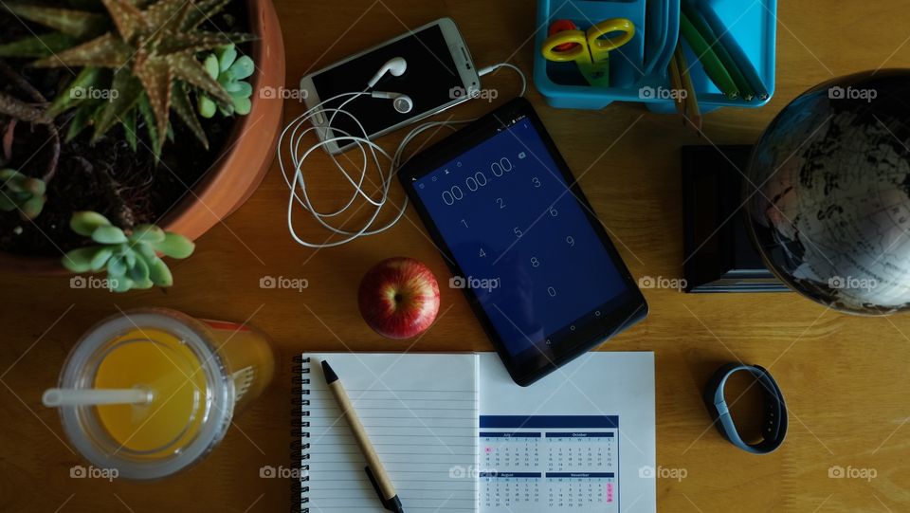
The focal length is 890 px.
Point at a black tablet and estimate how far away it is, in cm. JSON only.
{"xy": [521, 240], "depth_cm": 68.5}
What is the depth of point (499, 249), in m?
0.683
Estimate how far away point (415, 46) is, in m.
0.688
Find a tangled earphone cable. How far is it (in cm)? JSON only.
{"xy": [367, 157], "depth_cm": 69.4}
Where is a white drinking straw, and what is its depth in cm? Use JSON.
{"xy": [95, 396], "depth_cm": 55.4}
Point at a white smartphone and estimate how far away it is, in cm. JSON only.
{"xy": [420, 82], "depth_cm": 68.7}
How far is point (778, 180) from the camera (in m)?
0.552
